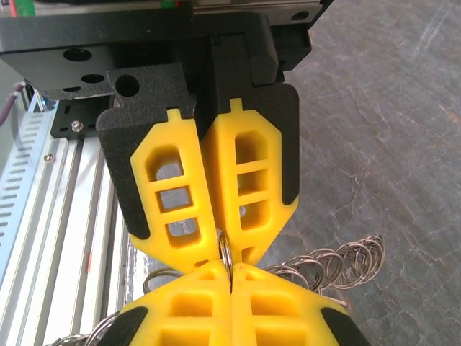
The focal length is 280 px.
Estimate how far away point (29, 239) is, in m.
0.279
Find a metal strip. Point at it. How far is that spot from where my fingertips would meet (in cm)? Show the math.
Where the fingertips would meet: pixel (234, 276), depth ≈ 9.3 cm
Metal strip: pixel (66, 309), depth ≈ 24.3 cm
Ahead = object depth - fingertip depth = 24.3 - 9.3 = 15.0 cm
Right of the fingertips ≈ -14.6 cm
Down from the fingertips ≈ 8.6 cm
Total distance = sqrt(ahead^2 + right^2 + down^2) = sqrt(15.0^2 + (-14.6)^2 + 8.6^2) = 22.6 cm
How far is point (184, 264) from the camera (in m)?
0.091
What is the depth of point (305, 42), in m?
0.113
